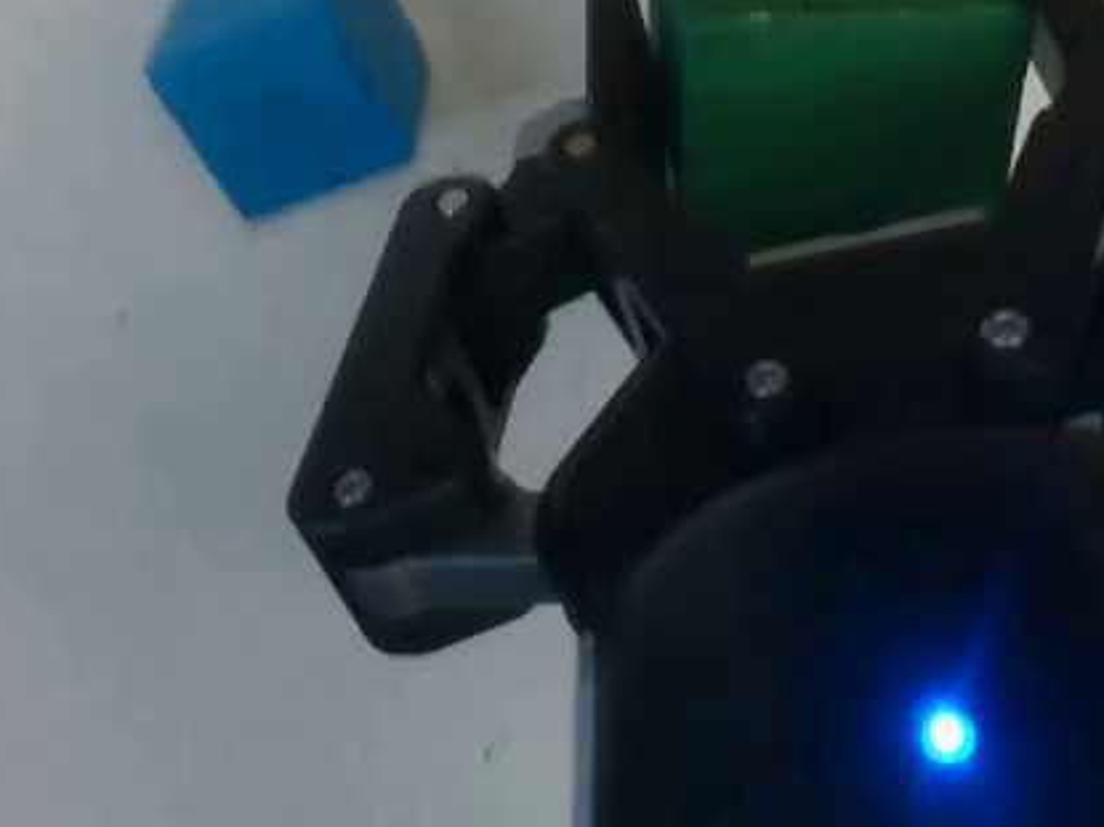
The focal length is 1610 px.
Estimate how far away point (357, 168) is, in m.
0.399
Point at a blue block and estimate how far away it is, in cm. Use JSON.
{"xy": [291, 70], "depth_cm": 38.3}
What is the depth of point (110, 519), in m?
0.533
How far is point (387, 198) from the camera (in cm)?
46.4
